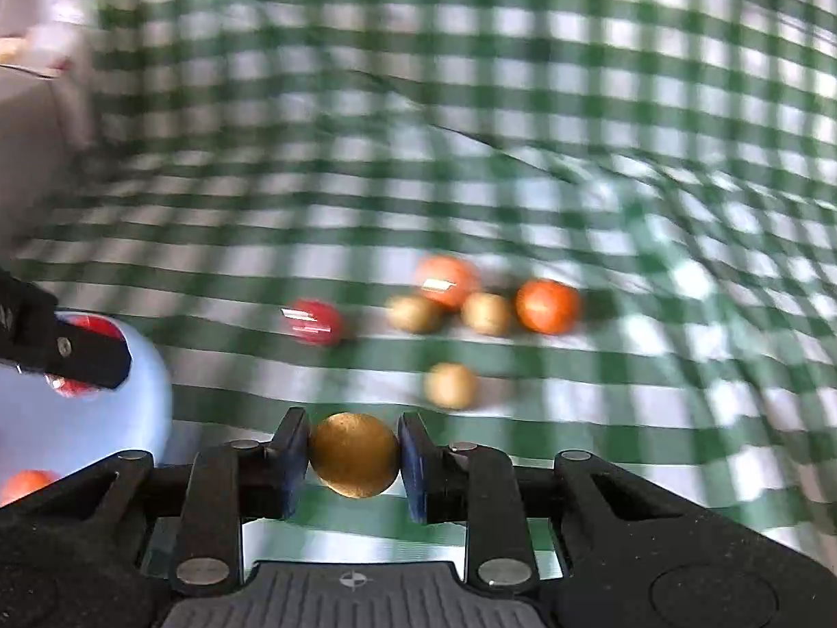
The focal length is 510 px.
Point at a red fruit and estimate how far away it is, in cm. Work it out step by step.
Pixel: (317, 320)
Edge pixels: (285, 323), (344, 323)
Apparent size = 344 - 285 = 59 px
Real size ~ 3.7 cm
Distance from the camera = focal length * real size / apparent size = 510 * 3.7 / 59 = 32.0 cm
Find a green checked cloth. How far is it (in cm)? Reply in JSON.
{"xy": [567, 50], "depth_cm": 45.5}
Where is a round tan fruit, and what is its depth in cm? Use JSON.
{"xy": [355, 455], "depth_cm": 12.0}
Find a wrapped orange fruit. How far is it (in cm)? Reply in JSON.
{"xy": [447, 283], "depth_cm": 33.1}
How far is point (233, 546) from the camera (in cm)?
6.4
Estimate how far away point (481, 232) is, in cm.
40.4
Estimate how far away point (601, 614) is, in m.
0.046
